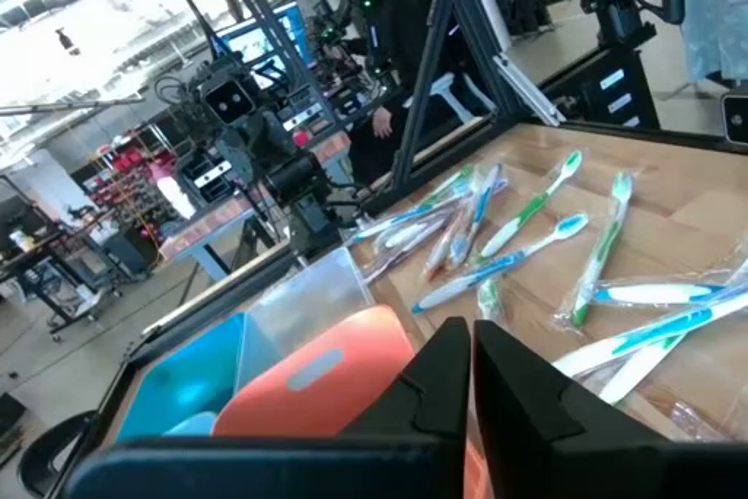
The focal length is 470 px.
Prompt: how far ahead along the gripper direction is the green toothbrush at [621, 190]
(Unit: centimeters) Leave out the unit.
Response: 34.1

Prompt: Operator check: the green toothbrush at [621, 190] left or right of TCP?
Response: right

